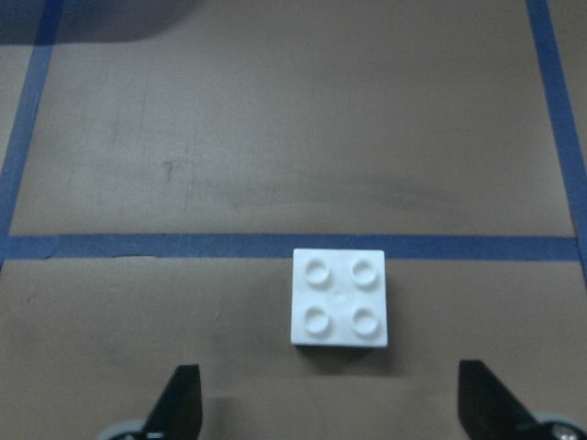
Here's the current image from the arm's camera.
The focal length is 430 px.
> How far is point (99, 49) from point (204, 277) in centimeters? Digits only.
12.6
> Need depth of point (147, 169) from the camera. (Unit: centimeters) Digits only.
18.5
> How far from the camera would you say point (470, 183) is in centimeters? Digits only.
17.7
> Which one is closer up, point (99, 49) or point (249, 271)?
point (249, 271)
